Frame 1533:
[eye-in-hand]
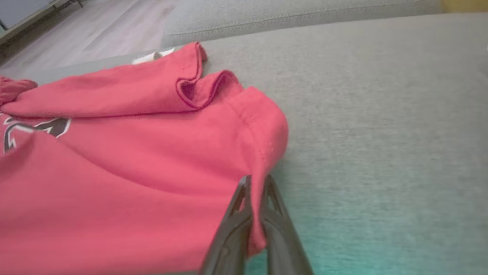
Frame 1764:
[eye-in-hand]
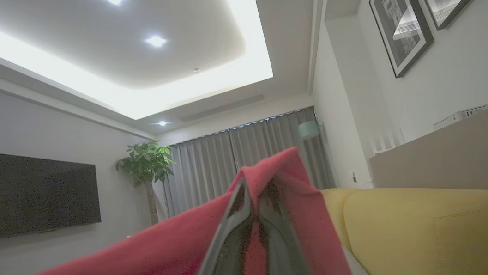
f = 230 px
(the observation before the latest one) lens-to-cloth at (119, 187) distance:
123 mm
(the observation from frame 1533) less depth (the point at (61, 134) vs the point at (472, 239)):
the point at (472, 239)
